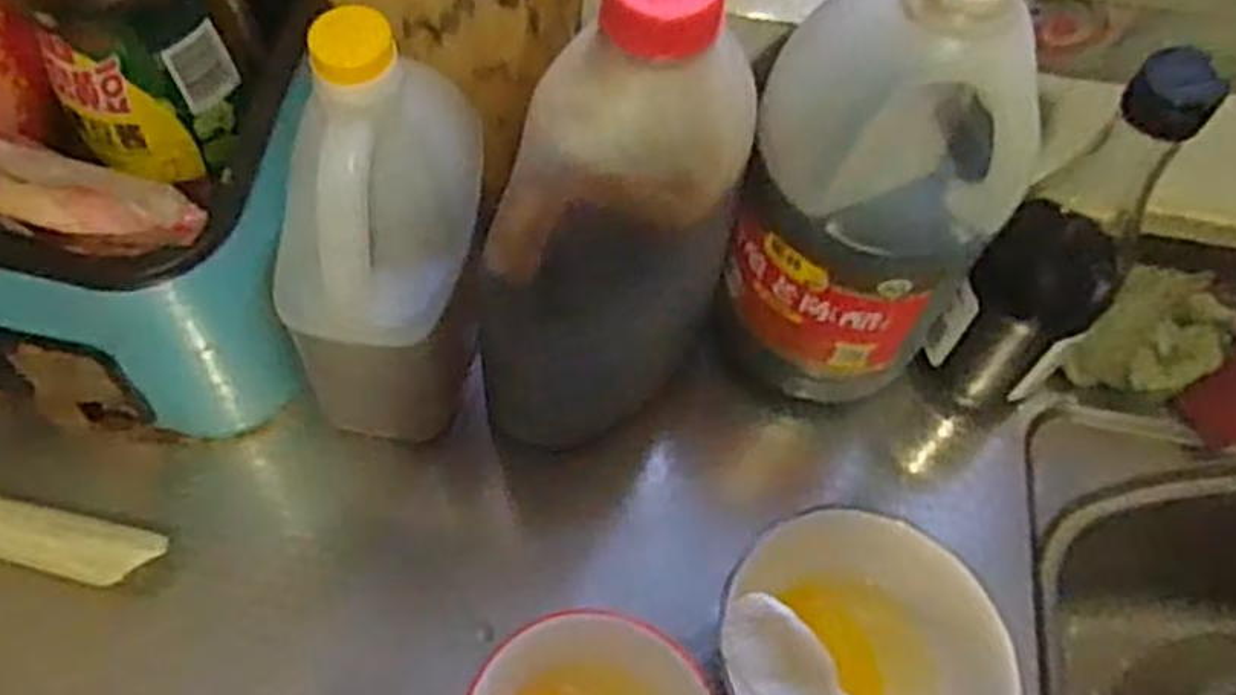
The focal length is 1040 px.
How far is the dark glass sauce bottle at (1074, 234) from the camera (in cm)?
51.8
